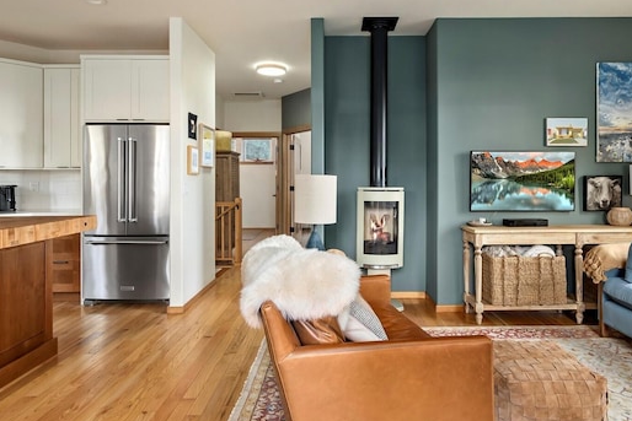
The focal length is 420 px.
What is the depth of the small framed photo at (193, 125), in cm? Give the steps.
Opposite edges: (192, 112), (192, 139)
Actual span ~ 26.9 cm
Span in the image = 139 - 112 = 27 px
Distance from the camera = focal length * actual span / span in the image = 420 * 26.9 / 27 = 418.4 cm
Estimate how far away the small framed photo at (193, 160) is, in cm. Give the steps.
Opposite edges: (192, 145), (192, 175)
Actual span ~ 30.1 cm
Span in the image = 175 - 145 = 30 px
Distance from the camera = focal length * actual span / span in the image = 420 * 30.1 / 30 = 421.4 cm
